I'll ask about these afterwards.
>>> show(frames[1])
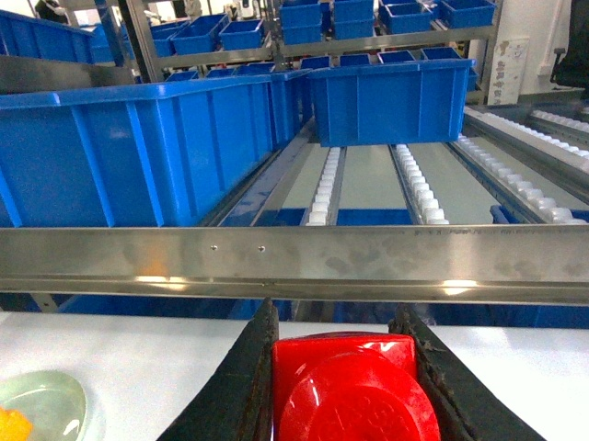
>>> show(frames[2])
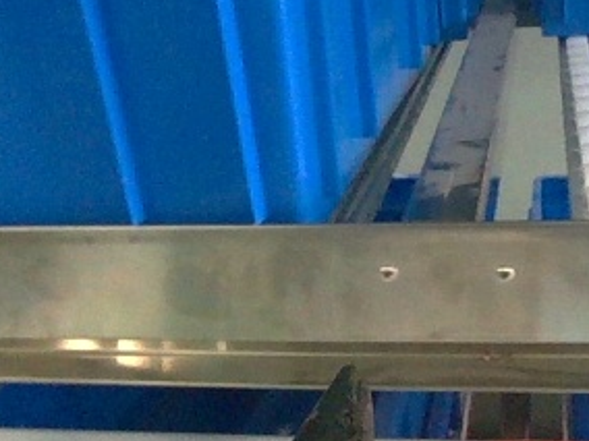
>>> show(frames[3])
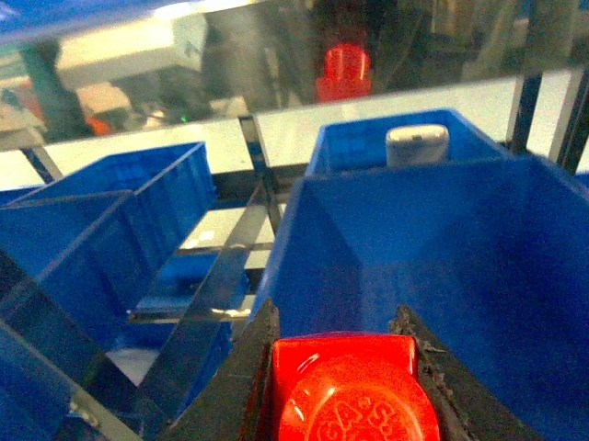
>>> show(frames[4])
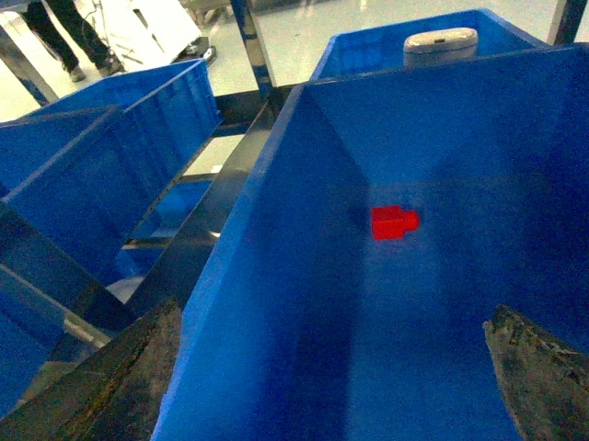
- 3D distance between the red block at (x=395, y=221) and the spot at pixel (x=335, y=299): 12.4 cm
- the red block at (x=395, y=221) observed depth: 45.9 cm
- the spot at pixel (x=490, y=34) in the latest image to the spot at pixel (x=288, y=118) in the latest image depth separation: 26.4 cm
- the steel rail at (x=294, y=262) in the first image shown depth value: 41.6 cm
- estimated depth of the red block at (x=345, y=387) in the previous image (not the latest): 6.9 cm
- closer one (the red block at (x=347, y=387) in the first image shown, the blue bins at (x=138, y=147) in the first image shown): The red block
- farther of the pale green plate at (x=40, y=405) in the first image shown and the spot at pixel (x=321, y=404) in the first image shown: The pale green plate at (x=40, y=405) in the first image shown
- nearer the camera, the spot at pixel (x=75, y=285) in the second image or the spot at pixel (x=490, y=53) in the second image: The spot at pixel (x=75, y=285) in the second image
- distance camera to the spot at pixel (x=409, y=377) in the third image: 7.0 cm
